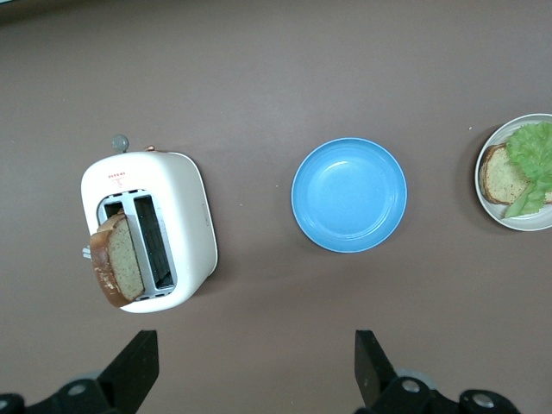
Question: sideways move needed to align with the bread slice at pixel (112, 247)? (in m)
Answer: To be in line with the bread slice at pixel (112, 247), the fingertips should slide 0.189 metres left.

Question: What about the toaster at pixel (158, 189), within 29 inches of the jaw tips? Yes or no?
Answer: Yes

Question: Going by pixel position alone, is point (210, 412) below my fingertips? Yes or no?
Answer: Yes.

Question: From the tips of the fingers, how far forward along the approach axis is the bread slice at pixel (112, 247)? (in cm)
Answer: To be level with the bread slice at pixel (112, 247), the gripper must still advance 23.4 centimetres.

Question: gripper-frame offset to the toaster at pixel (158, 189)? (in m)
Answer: Using the gripper's own axes, the move from the fingertips to the toaster at pixel (158, 189) is 0.151 metres left, 0.066 metres up and 0.286 metres forward.

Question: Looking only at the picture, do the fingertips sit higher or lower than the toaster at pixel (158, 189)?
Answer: The fingertips are lower in the picture.

